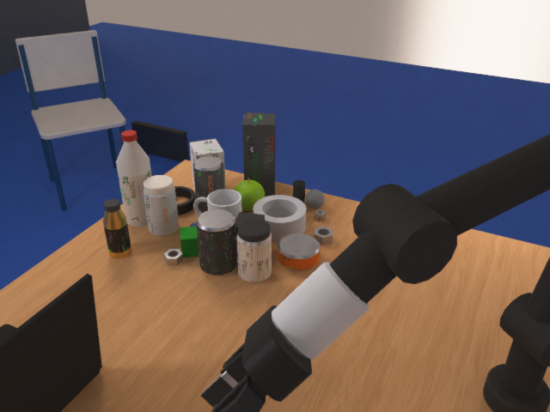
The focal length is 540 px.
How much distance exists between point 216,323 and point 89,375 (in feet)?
0.723

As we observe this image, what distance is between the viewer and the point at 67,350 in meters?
0.744

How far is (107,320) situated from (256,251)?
28.5 cm

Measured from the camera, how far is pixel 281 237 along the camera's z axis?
3.740 ft

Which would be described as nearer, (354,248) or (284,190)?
(354,248)

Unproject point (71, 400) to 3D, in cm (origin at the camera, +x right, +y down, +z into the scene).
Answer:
(-29.8, 28.5, 79.6)

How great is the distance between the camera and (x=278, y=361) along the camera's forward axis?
467 mm

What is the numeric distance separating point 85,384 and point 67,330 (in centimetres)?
13.5

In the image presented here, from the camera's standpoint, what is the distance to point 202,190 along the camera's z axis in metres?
1.194

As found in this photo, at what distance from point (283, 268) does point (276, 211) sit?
0.608ft

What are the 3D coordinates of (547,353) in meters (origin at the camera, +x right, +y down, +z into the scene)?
(0.347, 0.187, 0.691)

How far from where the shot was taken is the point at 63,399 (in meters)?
0.775

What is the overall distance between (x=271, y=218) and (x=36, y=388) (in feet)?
1.852

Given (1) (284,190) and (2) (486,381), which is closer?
(2) (486,381)

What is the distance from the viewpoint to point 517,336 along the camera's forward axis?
0.719m

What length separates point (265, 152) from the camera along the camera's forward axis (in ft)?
4.097

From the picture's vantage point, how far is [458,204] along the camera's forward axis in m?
0.495

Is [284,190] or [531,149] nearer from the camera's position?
[531,149]

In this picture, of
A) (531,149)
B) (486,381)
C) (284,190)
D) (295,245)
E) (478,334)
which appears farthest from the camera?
(284,190)

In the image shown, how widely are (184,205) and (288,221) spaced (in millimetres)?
255

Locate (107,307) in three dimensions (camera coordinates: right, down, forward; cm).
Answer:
(-29.8, 18.2, 97.0)

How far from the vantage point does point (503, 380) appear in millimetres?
778

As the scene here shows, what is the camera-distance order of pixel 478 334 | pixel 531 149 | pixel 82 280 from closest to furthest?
pixel 531 149 < pixel 82 280 < pixel 478 334
